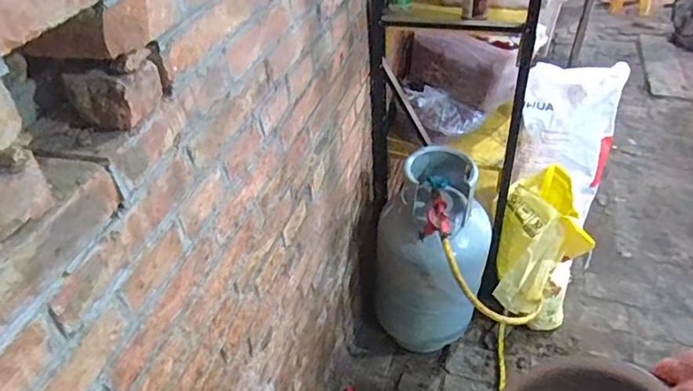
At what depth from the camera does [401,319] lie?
172.1cm

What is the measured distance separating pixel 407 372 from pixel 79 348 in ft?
4.38

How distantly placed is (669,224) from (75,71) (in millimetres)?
2230

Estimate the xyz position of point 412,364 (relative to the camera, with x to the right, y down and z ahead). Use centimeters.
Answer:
(21.3, 54.3, 171.6)

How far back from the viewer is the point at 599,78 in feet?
5.32

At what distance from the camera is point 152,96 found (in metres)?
0.58

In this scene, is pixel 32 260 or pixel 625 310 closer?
pixel 32 260

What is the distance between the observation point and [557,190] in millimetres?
1604

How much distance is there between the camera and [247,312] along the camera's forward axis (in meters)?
0.89

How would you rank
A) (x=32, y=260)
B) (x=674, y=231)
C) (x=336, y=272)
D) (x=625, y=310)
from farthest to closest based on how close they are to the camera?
1. (x=674, y=231)
2. (x=625, y=310)
3. (x=336, y=272)
4. (x=32, y=260)

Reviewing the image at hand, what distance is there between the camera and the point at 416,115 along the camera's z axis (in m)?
1.62

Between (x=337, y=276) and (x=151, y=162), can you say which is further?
(x=337, y=276)

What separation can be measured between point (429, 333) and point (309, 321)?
58.9cm

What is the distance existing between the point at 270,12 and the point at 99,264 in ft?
1.63

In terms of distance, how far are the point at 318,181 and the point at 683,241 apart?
1623 millimetres

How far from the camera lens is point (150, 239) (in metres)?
0.60

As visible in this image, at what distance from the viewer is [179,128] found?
63.6cm

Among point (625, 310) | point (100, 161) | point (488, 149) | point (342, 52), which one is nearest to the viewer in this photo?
point (100, 161)

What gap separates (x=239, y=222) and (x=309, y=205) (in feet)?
1.02

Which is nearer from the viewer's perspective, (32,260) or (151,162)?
(32,260)

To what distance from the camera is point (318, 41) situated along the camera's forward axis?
1.05 meters

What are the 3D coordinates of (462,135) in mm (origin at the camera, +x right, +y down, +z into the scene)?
(361, -187, 1667)

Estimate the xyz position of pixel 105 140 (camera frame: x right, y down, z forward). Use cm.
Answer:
(-24.9, -5.7, 55.2)
